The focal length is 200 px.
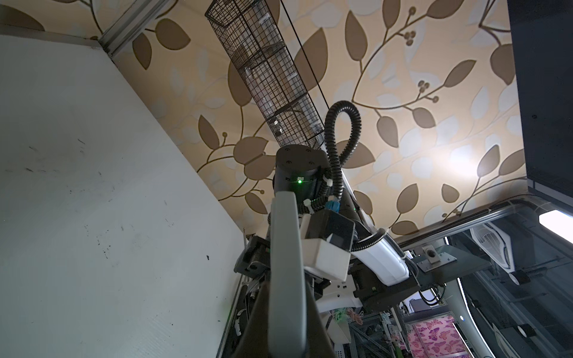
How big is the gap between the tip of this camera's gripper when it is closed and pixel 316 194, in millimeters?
172

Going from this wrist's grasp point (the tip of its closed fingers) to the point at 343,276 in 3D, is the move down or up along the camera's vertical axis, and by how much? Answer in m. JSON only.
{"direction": "down", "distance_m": 0.020}

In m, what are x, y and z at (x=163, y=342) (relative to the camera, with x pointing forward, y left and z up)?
(0.377, 0.232, -0.288)

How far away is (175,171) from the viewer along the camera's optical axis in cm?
57.6

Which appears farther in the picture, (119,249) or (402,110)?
(402,110)

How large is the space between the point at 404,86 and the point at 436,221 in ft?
1.560

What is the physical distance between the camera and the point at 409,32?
0.520 meters

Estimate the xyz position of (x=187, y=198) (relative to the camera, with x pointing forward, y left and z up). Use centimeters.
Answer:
(57.4, 28.4, -5.3)

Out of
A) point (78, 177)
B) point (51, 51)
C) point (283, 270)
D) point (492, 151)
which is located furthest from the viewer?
point (492, 151)

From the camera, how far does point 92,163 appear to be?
1.291 ft

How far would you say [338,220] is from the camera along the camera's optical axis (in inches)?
6.22

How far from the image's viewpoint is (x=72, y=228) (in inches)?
12.93

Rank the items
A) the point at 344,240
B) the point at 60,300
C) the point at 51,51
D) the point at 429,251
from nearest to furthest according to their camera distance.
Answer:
the point at 344,240
the point at 60,300
the point at 51,51
the point at 429,251

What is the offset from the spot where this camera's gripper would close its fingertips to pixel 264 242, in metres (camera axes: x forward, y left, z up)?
(0.127, 0.023, -0.015)

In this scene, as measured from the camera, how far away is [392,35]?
52.4 cm

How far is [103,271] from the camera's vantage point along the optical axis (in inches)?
13.38

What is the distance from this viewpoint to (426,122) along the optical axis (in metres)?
0.602

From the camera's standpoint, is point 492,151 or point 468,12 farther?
point 492,151

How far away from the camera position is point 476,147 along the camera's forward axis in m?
0.621

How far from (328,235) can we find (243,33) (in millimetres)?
556

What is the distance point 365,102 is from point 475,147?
37.6 centimetres

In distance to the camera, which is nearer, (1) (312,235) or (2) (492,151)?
(1) (312,235)

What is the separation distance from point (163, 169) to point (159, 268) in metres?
0.243

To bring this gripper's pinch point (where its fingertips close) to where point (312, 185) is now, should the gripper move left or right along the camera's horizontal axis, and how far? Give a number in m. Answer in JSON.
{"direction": "right", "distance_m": 0.034}

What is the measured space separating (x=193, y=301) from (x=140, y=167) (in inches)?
12.77

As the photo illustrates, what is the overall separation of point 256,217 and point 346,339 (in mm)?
687

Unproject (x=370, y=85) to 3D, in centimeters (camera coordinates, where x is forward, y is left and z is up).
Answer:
(57.5, -24.4, 25.2)
